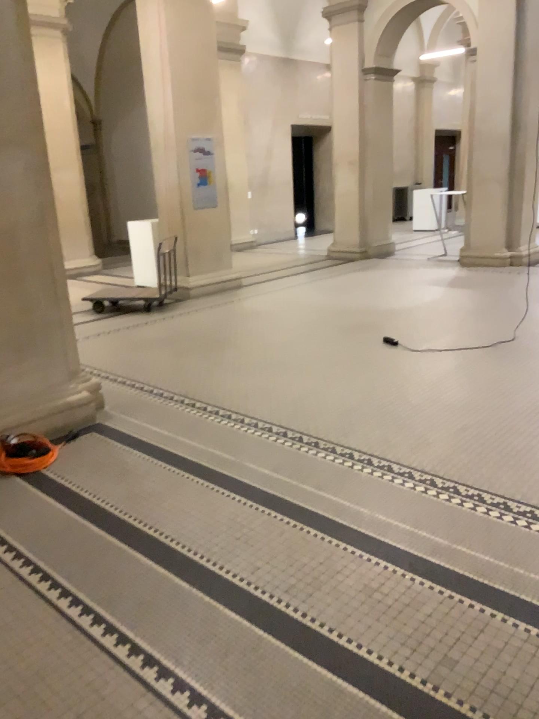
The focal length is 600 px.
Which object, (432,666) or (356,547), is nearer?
(432,666)

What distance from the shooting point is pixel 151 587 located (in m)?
2.38

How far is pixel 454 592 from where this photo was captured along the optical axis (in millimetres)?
2260

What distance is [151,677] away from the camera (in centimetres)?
194

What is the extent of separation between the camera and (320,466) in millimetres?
3301

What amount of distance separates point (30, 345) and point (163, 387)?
112cm

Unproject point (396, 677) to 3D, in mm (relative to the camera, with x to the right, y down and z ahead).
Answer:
(400, 1020, 1891)

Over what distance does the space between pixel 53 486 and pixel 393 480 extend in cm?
180

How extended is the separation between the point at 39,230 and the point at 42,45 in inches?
70.0

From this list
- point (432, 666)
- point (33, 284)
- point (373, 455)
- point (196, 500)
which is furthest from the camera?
point (33, 284)

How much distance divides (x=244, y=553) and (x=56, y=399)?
193 cm

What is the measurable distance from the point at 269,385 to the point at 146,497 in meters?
1.71

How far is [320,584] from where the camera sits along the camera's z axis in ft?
7.67

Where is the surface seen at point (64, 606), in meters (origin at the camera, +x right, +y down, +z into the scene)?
(-0.78, 0.97, 2.30)

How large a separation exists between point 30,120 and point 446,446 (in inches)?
122

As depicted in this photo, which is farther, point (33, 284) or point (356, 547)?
point (33, 284)

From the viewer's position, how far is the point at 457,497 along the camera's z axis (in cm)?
291

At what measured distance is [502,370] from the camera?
15.2 ft

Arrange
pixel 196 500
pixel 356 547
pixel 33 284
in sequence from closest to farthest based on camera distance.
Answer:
1. pixel 356 547
2. pixel 196 500
3. pixel 33 284

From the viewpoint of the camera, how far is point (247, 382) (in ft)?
15.3

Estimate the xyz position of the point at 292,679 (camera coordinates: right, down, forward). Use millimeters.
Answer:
(75, 1034, 1902)

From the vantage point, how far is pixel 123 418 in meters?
4.11

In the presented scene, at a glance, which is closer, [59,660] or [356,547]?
[59,660]
